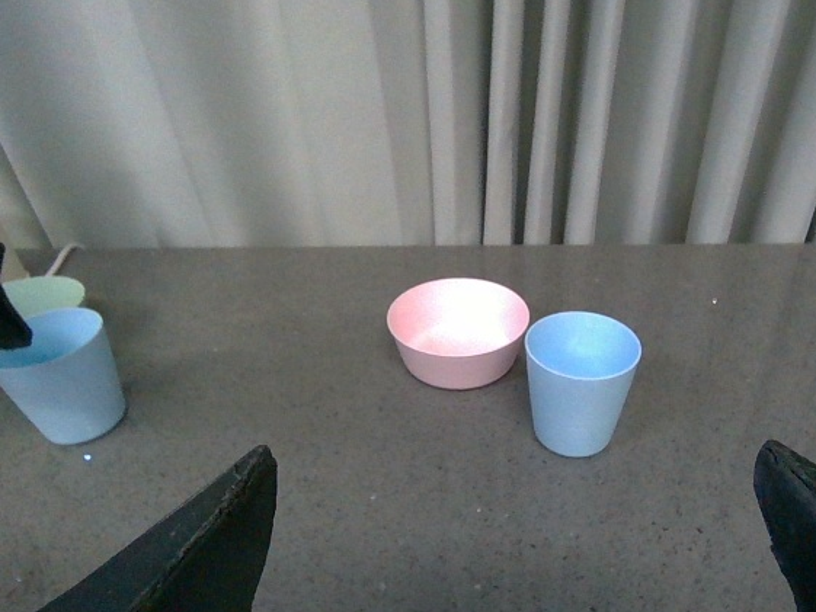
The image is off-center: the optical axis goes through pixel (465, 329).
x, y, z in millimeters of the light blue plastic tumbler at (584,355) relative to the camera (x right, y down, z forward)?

(87, 19, 428)

